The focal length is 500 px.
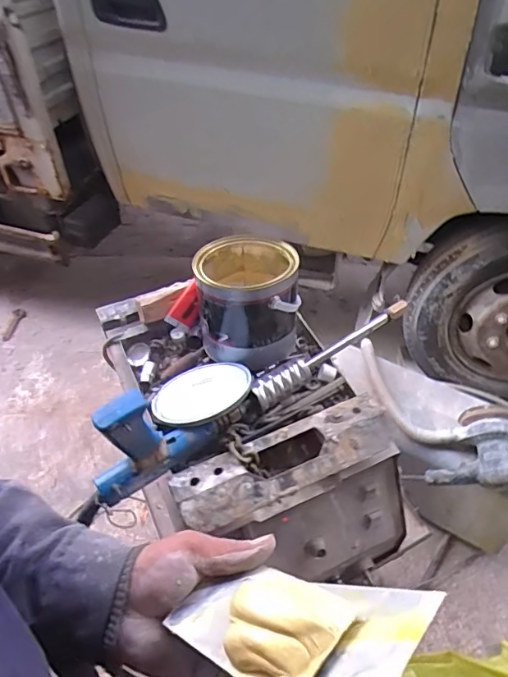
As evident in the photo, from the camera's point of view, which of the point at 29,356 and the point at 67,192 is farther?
the point at 29,356

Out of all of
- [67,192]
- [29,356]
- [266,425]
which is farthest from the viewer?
[29,356]

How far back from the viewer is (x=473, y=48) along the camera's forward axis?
1.109 m

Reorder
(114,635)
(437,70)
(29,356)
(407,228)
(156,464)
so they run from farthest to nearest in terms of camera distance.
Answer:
(29,356)
(407,228)
(437,70)
(156,464)
(114,635)

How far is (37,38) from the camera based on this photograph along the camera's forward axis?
178.6 cm

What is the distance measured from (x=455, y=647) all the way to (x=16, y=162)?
6.918 ft

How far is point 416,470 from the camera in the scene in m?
1.279

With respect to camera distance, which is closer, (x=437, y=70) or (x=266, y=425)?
(x=266, y=425)

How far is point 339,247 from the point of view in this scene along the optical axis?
5.179ft

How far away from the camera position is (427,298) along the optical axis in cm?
154.9

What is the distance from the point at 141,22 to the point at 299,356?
46.19 inches

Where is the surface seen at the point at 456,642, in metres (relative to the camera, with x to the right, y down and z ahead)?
(0.533, 0.800, 1.277)

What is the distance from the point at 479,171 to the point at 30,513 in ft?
4.208

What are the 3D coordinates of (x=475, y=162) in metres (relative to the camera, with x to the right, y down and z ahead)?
(0.565, -0.447, 1.264)

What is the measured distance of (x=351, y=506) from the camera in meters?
0.766

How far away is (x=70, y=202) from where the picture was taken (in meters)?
2.009

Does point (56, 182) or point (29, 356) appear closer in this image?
point (56, 182)

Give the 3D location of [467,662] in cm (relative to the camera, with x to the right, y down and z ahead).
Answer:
(53.4, 81.1, 121.4)

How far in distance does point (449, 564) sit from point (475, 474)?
0.418 meters

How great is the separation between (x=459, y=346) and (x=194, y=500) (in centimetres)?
127.9

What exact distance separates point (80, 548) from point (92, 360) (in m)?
1.780

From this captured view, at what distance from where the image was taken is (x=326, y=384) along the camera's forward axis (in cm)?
79.4

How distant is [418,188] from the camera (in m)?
1.364
